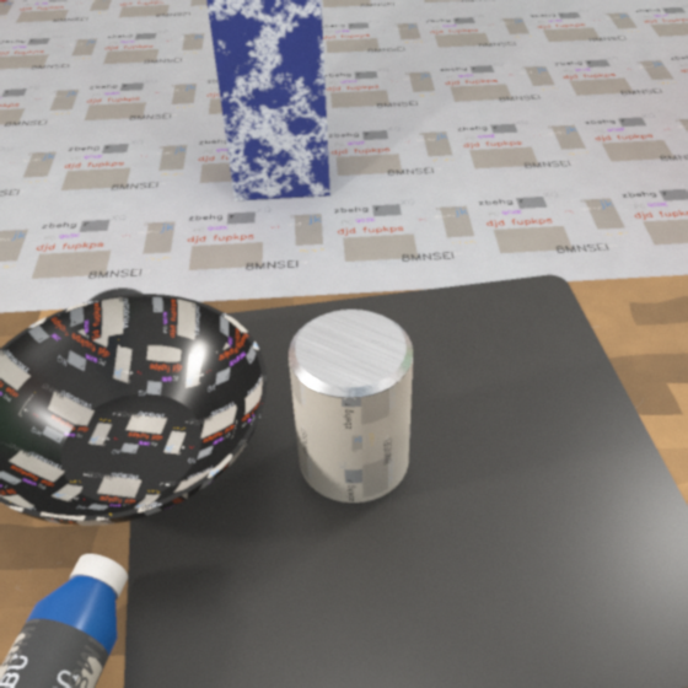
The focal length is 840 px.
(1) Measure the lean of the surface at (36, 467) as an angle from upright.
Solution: Around 50 degrees
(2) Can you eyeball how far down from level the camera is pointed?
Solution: Around 44 degrees
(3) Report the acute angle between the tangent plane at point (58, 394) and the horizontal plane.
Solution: Around 41 degrees
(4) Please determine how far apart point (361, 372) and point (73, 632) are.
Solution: Around 0.208 metres
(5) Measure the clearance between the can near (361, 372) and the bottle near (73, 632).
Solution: Around 0.128 metres
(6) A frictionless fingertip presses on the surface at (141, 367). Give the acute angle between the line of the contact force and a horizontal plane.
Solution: Around 50 degrees
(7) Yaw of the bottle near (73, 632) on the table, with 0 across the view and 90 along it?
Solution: Around 76 degrees
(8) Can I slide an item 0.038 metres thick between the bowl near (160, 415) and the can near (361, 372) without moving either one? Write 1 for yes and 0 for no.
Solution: 0
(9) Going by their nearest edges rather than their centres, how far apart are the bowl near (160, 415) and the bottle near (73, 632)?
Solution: Around 0.016 metres
